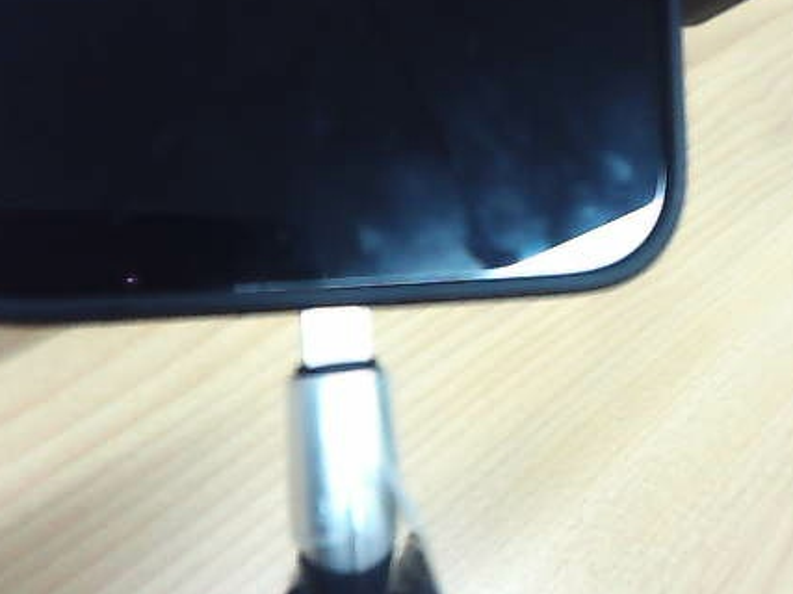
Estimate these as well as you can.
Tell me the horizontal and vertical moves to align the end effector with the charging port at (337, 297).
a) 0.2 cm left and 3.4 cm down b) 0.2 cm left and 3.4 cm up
b) 0.2 cm left and 3.4 cm up
